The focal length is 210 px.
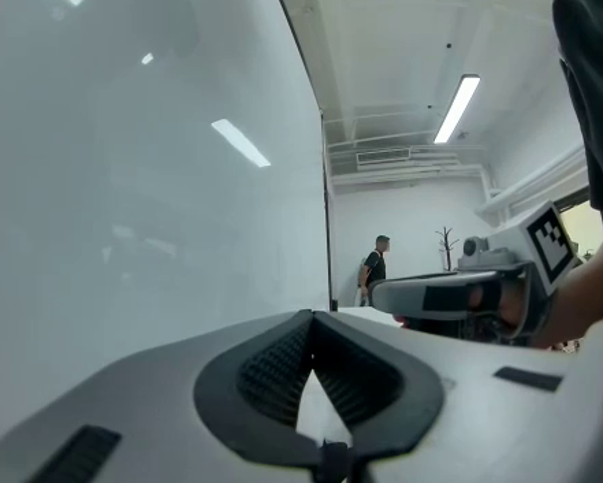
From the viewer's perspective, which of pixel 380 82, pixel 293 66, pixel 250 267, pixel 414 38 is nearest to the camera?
pixel 250 267

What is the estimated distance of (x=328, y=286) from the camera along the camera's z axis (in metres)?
0.532

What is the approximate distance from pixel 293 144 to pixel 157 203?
276 millimetres

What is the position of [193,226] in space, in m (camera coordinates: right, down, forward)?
(-0.075, -0.009, 0.135)

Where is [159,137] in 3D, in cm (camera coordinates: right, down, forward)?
(-8.7, -5.9, 10.0)

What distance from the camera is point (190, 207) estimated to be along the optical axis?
0.430 ft

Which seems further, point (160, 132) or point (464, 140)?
point (464, 140)

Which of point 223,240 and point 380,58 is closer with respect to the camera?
point 223,240

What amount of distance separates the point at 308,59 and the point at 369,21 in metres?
0.819

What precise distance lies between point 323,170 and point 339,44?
6.932 feet

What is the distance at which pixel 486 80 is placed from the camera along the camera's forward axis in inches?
61.51

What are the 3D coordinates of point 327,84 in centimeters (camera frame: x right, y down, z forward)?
(32.6, -202.2, 217.7)

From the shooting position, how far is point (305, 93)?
41.2 centimetres

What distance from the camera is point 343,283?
11.771ft

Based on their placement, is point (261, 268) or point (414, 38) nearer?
point (261, 268)

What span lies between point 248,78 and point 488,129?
4344 mm

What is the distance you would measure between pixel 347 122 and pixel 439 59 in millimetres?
1587

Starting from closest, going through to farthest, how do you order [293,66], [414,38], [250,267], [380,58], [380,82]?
[250,267] → [293,66] → [414,38] → [380,58] → [380,82]

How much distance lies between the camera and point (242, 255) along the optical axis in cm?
19.4

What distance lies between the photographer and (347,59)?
5.837 ft

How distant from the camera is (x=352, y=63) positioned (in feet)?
6.023

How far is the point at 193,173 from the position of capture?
131 millimetres

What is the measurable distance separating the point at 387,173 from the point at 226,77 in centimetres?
361.8
